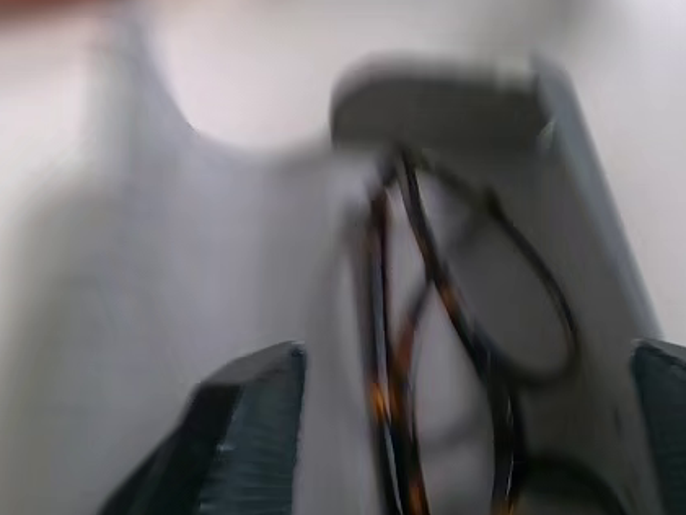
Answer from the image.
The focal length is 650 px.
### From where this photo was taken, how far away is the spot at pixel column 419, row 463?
The depth is 0.135 m.

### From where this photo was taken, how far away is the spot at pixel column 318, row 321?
The depth is 0.154 m.

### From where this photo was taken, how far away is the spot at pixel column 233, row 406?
The depth is 0.074 m.

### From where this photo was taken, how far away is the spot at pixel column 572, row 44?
The depth is 0.207 m.

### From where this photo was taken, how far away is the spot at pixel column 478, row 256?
The depth is 0.162 m.

